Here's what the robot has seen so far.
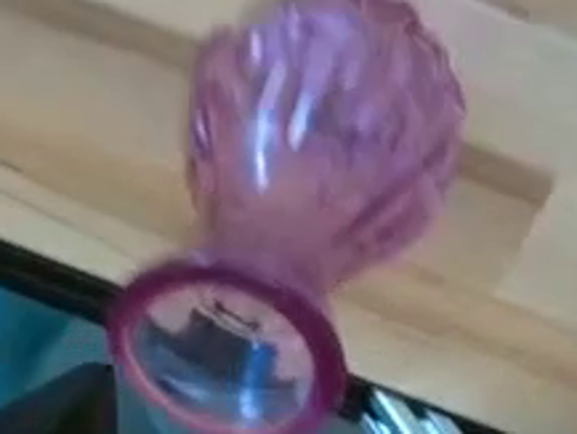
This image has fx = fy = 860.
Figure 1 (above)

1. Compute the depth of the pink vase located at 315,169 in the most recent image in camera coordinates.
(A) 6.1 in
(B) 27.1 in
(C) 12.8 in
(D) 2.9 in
(A) 6.1 in
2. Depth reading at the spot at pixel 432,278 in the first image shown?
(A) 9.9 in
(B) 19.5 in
(A) 9.9 in
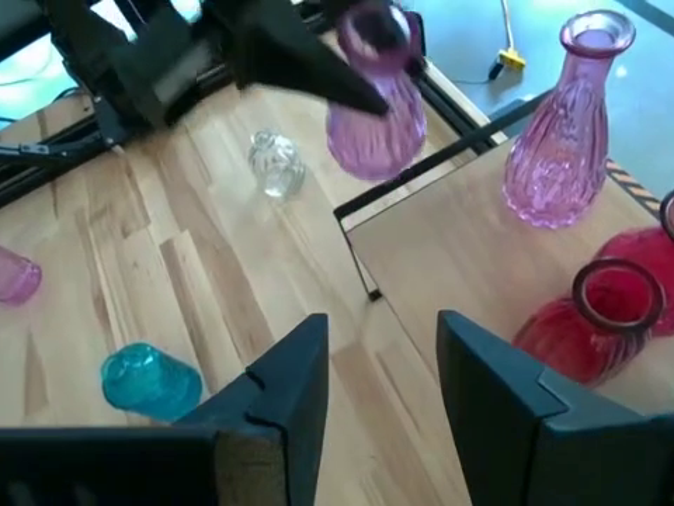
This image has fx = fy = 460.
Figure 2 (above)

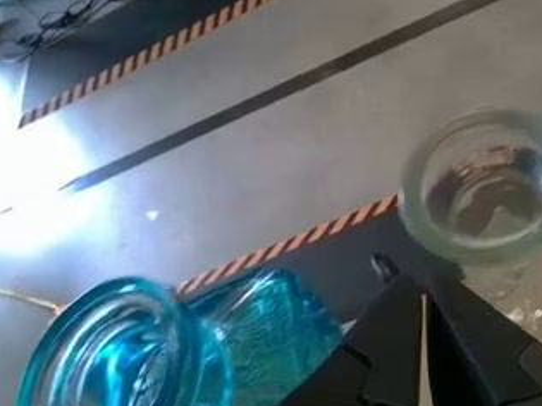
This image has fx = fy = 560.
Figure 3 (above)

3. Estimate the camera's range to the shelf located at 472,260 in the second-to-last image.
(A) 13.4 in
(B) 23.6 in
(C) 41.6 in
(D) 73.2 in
(A) 13.4 in
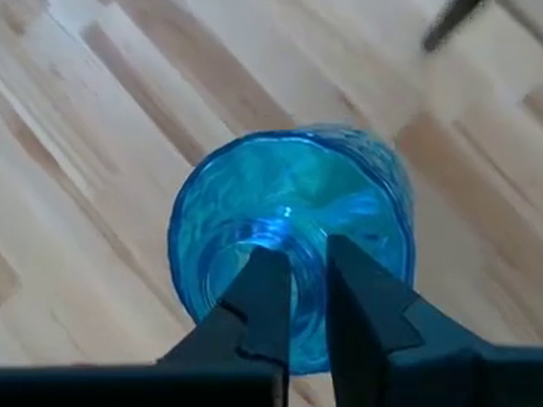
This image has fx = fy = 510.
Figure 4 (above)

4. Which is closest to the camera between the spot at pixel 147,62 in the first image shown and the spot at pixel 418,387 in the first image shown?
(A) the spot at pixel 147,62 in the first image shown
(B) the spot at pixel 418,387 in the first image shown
(A) the spot at pixel 147,62 in the first image shown
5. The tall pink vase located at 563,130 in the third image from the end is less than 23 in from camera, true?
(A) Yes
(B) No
(A) Yes
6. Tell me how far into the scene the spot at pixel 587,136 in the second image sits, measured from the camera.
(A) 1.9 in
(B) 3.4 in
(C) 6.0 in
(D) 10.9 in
(D) 10.9 in
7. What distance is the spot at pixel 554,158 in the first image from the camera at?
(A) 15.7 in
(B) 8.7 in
(B) 8.7 in
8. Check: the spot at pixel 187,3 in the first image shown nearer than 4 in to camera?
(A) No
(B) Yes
(A) No
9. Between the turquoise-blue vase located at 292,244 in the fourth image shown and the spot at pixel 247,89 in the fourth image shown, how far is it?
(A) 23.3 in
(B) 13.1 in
(B) 13.1 in
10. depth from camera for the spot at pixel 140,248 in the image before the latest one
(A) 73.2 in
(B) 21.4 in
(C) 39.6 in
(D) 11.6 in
(A) 73.2 in
